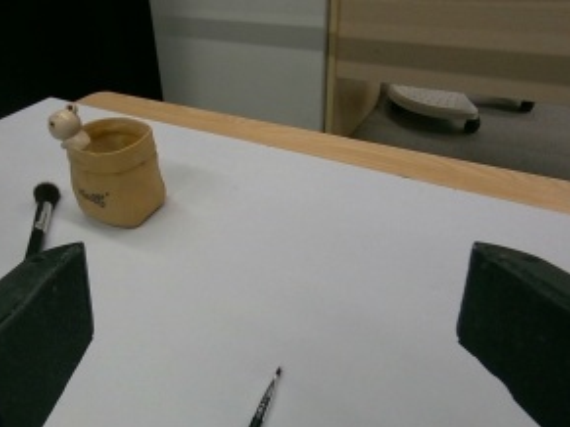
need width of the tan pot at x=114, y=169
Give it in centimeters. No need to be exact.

8 centimeters

